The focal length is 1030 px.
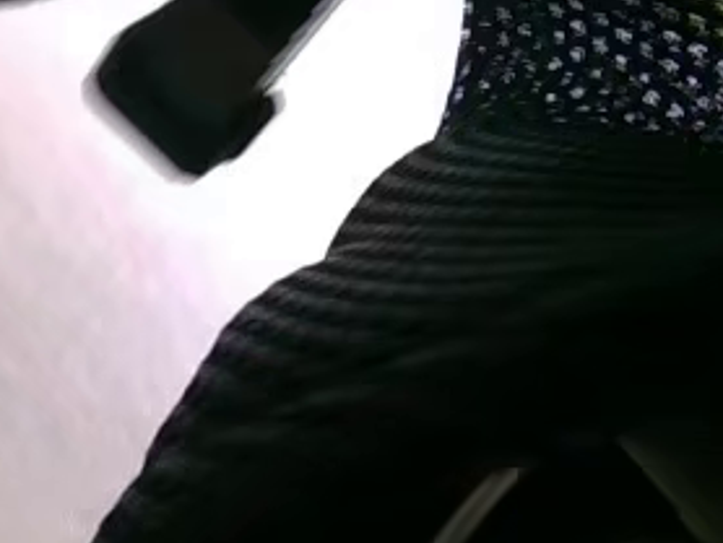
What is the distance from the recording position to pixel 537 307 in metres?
0.07

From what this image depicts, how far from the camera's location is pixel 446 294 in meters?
0.07

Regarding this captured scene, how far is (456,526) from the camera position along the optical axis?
67 mm

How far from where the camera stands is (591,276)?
0.07m

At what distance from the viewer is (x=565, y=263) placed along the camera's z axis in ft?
0.23

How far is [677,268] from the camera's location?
0.07 m

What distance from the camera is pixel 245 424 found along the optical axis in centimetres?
6.7

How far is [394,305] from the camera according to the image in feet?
0.23
